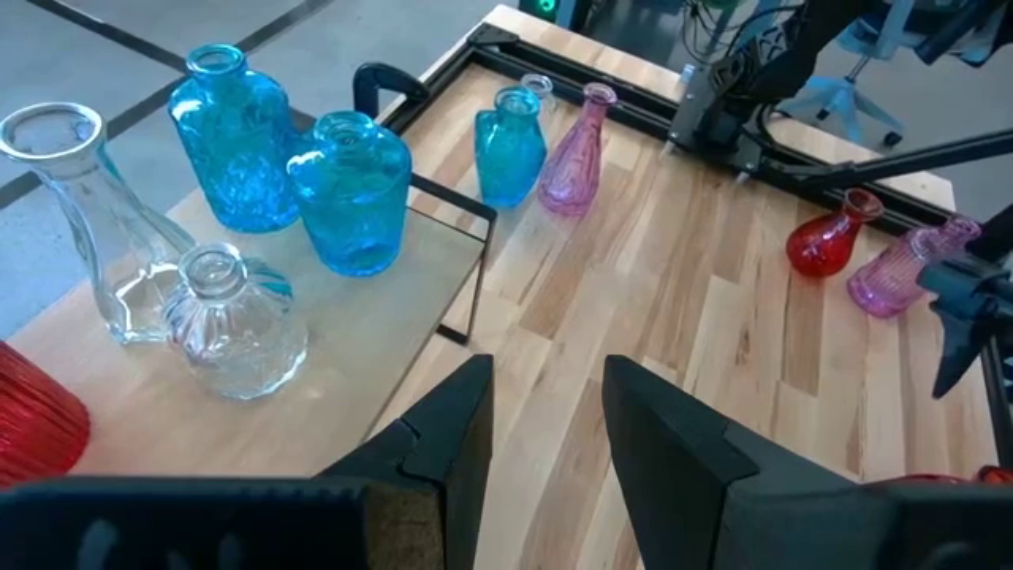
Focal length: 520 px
required jaw opening for the small teal vase at x=350, y=173 = 6.2 cm
breadth of the blue vase at x=230, y=113 = 6.1 cm
approx. length of the blue vase at x=230, y=113 = 11.0 cm
